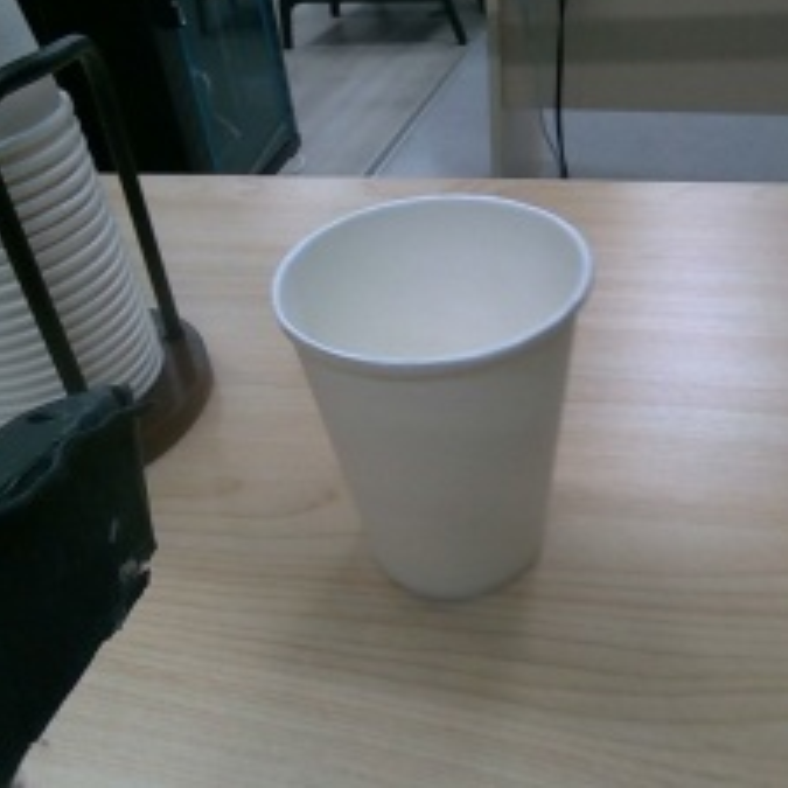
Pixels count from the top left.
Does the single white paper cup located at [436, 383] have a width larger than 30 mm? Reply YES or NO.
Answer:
YES.
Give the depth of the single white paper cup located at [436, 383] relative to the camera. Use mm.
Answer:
151
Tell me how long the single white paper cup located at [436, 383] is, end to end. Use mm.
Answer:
103
